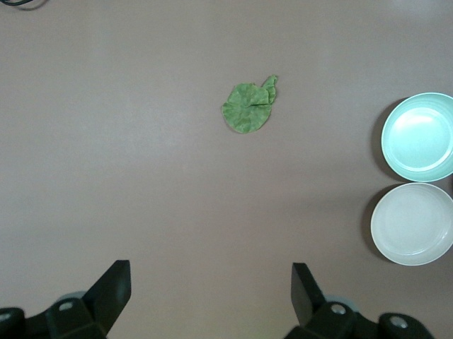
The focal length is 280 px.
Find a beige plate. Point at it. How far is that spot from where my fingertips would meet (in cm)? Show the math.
Where the fingertips would meet: at (211, 276), depth ≈ 16.4 cm
Beige plate: at (413, 224), depth ≈ 64.1 cm
Ahead = object depth - fingertip depth = 64.1 - 16.4 = 47.7 cm
Right of the fingertips ≈ 44.5 cm
Down from the fingertips ≈ 6.0 cm
Straight-line distance = √(ahead² + right² + down²) = √(47.7² + 44.5² + 6.0²) = 65.5 cm
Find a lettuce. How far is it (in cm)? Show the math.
Position in the image: (249, 108)
Edges: (233, 130), (265, 80)
Apparent size = √((265 - 233)² + (130 - 80)²) = 59 px
Actual size ≈ 13.5 cm
Distance = focal length · actual size / apparent size = 280 · 13.5 / 59 = 64.1 cm
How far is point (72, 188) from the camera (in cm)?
68.2
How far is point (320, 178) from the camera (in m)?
0.65
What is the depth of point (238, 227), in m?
0.67
